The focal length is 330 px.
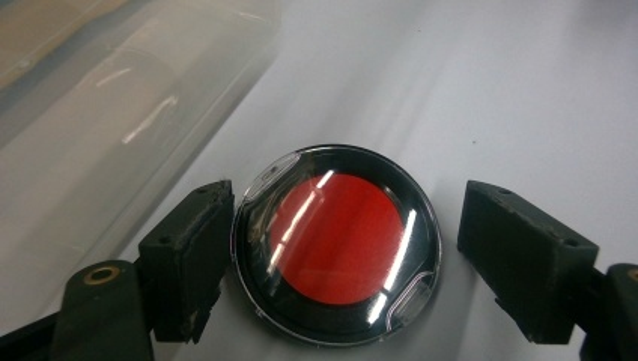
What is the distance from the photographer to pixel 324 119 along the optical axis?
0.132 meters

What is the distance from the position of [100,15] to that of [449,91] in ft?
0.559

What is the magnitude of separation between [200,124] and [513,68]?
0.453ft

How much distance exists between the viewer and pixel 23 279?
0.335 feet

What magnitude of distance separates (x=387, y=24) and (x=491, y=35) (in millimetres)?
50

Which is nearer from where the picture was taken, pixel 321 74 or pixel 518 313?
pixel 518 313

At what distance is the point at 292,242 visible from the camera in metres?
0.087

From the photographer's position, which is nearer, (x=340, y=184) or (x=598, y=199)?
(x=340, y=184)

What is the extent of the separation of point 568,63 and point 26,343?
202mm

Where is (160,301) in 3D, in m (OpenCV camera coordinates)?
(-0.032, 0.024, 0.064)

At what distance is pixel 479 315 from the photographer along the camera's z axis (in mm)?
98

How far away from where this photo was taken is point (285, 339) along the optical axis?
8.2 cm

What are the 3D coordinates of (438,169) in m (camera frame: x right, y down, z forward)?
(0.044, -0.004, 0.121)

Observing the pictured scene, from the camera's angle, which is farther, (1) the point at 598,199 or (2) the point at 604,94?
(2) the point at 604,94

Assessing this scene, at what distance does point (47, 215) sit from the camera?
112mm

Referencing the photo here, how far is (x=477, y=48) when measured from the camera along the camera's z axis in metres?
0.151

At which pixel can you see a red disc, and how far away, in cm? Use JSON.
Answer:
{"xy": [339, 242], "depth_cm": 8.7}

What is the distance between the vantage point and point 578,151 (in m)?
0.125
